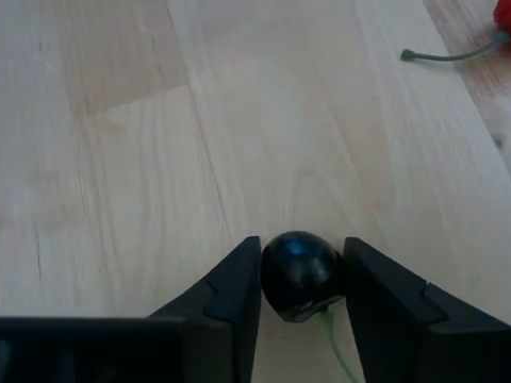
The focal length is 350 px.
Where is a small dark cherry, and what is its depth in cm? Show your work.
Position in the image: (300, 273)
Edges: (280, 234), (321, 311)
Size in the image = √((321 - 280)² + (311 - 234)²) = 87 px
Physical size ≈ 2.3 cm
Distance from the camera = focal length · physical size / size in the image = 350 · 2.3 / 87 = 9.3 cm
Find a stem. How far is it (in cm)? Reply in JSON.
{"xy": [463, 56], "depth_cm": 12.2}
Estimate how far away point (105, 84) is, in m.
0.131
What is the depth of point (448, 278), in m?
0.106
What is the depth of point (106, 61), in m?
0.133
